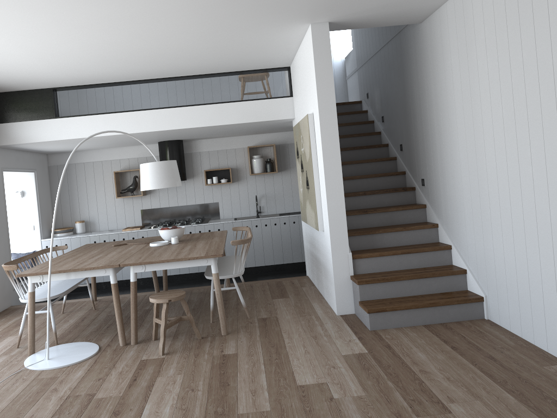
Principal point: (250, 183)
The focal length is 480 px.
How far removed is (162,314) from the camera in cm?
412

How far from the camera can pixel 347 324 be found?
4377 millimetres

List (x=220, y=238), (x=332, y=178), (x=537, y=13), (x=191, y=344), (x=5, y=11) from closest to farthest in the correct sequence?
(x=537, y=13), (x=5, y=11), (x=191, y=344), (x=332, y=178), (x=220, y=238)

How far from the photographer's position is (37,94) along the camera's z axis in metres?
6.33

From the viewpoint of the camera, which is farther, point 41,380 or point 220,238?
point 220,238

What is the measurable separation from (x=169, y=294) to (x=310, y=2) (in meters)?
2.81

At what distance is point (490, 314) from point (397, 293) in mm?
778

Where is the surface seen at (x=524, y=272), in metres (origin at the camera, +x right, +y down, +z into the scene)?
(2.03, 0.67, 3.57)

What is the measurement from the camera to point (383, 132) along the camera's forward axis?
654 centimetres

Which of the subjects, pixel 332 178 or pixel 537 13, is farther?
pixel 332 178

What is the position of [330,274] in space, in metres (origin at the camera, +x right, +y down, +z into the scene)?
(0.81, 0.91, 4.84)

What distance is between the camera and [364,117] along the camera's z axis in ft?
23.6

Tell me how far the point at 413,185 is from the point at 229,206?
356cm

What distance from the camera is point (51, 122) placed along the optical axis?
6.33m

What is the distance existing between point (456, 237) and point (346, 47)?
15.4 feet

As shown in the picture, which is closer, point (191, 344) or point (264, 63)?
point (191, 344)

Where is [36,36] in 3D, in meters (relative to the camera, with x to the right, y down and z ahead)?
(-1.90, -1.30, 4.26)

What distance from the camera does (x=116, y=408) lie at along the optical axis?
3.14 metres

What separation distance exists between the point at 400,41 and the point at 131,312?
4213 millimetres

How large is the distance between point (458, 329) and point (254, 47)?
11.3 feet

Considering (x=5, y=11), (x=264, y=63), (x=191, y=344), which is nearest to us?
(x=5, y=11)

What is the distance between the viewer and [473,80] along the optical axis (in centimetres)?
404

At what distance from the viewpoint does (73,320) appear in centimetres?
542
